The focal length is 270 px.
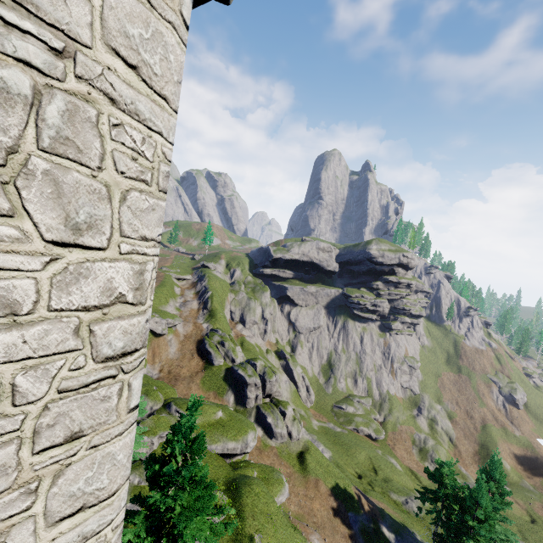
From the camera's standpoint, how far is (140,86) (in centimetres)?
294

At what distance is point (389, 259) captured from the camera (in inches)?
2926

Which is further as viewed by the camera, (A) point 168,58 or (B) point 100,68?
(A) point 168,58

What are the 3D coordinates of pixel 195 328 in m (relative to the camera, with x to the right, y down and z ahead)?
(-14.18, 10.69, 50.69)

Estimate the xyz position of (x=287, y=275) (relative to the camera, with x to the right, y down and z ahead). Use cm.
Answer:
(457, 111, 7912)

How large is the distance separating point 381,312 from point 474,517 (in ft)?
176

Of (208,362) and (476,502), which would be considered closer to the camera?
(476,502)

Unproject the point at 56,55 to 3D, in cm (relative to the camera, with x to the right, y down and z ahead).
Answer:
(-183, -184, 231)

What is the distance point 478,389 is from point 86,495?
3785 inches

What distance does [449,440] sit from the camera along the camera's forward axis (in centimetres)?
6334

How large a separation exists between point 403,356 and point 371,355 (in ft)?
30.2

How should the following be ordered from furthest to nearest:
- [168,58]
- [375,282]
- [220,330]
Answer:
[375,282], [220,330], [168,58]

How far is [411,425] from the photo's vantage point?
63938 millimetres

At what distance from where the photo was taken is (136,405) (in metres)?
3.66

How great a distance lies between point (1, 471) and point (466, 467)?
82.9 metres

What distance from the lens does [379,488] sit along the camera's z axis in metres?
43.1

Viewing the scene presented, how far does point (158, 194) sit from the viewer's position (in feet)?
11.1

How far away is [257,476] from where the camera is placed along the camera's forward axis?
2436 centimetres

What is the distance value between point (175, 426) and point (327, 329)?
2641 inches

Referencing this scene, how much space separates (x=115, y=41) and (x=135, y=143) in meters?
0.91

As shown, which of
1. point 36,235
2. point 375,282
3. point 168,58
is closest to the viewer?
point 36,235

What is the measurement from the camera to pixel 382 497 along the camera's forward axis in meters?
40.0

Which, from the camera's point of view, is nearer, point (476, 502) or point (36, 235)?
point (36, 235)
